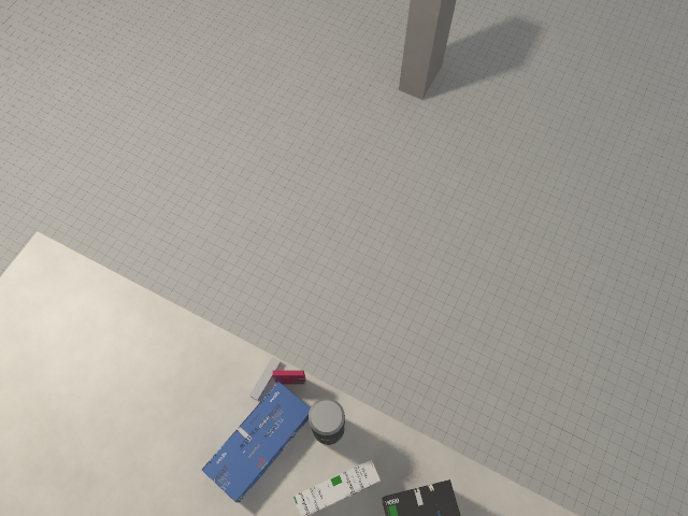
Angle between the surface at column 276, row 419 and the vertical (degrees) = 90
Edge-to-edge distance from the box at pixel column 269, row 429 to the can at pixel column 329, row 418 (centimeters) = 0.8
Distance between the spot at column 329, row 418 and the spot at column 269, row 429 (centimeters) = 13.7
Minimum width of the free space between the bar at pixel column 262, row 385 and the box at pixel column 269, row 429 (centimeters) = 1.1
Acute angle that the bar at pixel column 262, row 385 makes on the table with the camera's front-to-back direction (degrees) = 29
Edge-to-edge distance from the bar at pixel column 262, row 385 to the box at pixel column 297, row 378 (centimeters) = 0.8
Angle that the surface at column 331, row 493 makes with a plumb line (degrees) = 90
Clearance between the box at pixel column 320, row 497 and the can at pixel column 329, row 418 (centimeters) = 4.9
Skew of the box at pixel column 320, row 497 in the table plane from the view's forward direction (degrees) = 66
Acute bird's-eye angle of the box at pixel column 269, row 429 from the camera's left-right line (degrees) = 50
